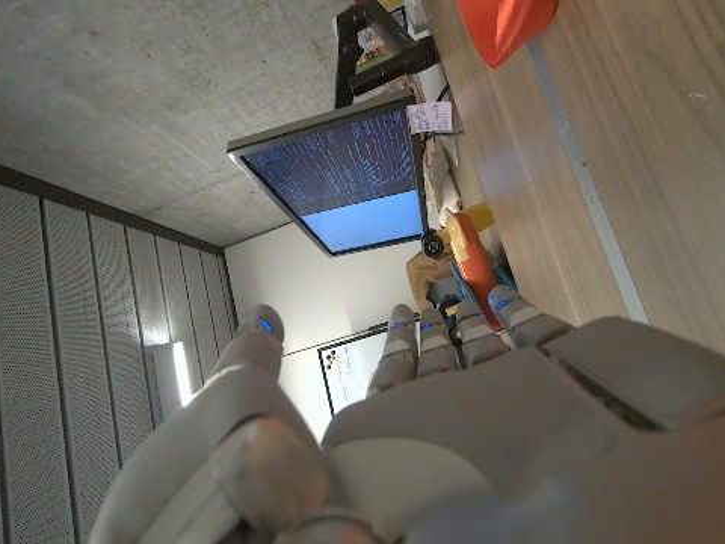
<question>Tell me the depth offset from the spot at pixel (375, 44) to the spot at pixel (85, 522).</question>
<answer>0.26 metres</answer>
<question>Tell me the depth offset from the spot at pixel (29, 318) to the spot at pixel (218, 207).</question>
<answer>0.84 metres</answer>
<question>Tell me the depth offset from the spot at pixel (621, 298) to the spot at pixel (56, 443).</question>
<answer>0.97 metres</answer>
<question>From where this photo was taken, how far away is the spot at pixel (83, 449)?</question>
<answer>1.30 metres</answer>
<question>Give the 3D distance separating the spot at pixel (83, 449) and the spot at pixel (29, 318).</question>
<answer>0.53 metres</answer>
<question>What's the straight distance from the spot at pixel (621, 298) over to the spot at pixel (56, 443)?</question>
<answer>1.77 metres</answer>
